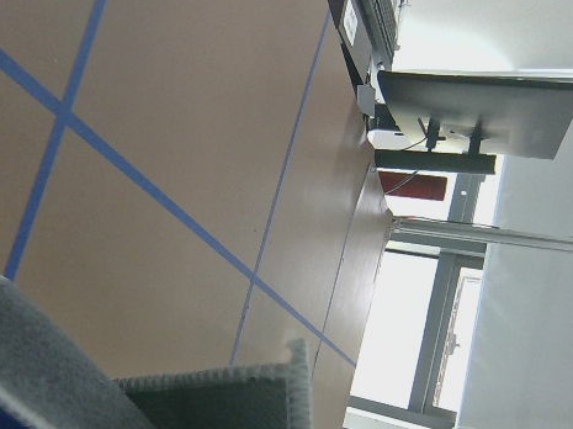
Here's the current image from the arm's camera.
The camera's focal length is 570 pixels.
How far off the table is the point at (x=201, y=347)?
0.0in
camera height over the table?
10.9in
